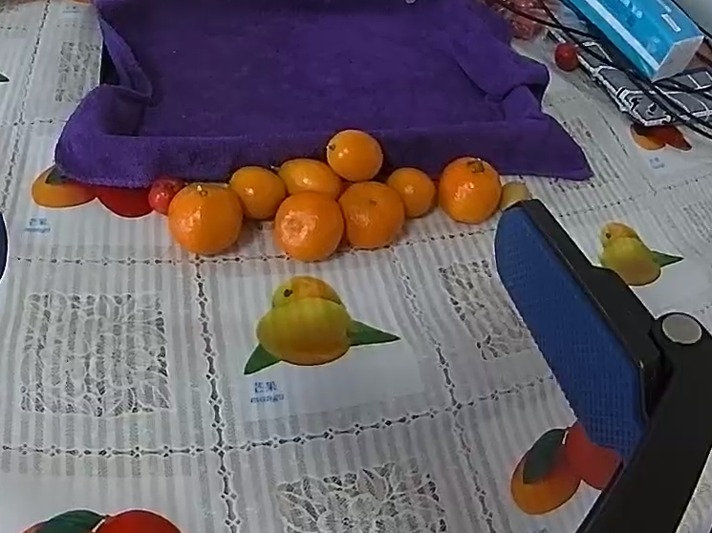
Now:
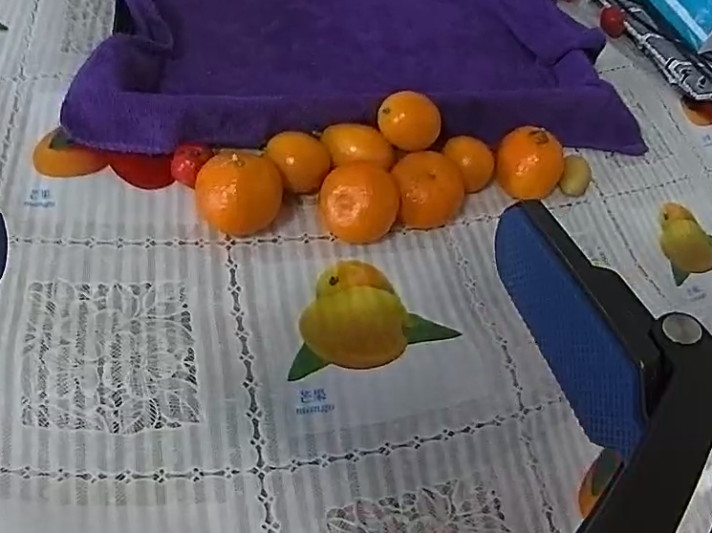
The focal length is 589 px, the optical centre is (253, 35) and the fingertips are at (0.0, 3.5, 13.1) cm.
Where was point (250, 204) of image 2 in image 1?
[213, 228]
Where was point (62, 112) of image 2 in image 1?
[56, 152]
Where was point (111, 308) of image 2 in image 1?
[97, 314]
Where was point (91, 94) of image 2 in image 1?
[80, 136]
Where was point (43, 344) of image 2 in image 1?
[40, 343]
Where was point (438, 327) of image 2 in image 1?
[379, 332]
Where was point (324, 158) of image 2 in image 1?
[280, 188]
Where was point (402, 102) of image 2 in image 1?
[347, 139]
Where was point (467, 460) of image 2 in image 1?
[404, 447]
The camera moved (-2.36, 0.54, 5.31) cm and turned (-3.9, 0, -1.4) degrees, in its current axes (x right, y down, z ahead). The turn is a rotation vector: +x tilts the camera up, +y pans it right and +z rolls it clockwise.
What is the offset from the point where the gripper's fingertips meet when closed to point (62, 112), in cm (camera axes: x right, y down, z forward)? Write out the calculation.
Same point in image 1: (56, 152)
Lens distortion: small
With the camera's turn undone = (56, 152) rotated by (3.9, 0, 1.4) degrees = (56, 106)
Parallax in x = 56 - 62 = -6 px, too small to triangulate
Estimated depth ≈ 32.0 cm
Right of the camera ≈ -10.8 cm
Down from the camera ≈ 4.4 cm
Offset = (right, down, depth) - fingertips = (-10.8, 4.4, 32.0) - (0.0, 3.5, 13.1) = (-10.8, 0.9, 18.9) cm
Between the fingers? no
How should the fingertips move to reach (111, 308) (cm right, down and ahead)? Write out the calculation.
Same point in image 1: (97, 314)
Lens distortion: too large to triangulate
Estimated depth ≈ 24.6 cm
Right of the camera ≈ -6.6 cm
Down from the camera ≈ 12.6 cm
Offset = (right, down, depth) - fingertips = (-6.6, 12.6, 24.6) - (0.0, 3.5, 13.1) = (-6.6, 9.1, 11.5) cm
Between the fingers? no
